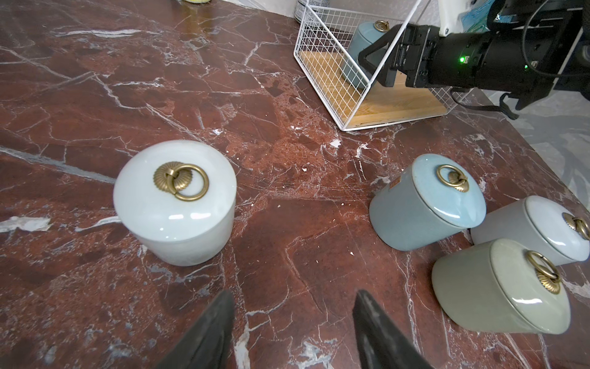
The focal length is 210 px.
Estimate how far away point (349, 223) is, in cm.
25.7
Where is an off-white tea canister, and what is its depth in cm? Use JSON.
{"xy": [535, 222], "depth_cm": 23.4}
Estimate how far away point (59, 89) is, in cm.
23.7
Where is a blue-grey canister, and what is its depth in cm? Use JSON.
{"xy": [431, 203], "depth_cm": 19.2}
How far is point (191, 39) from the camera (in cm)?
35.0
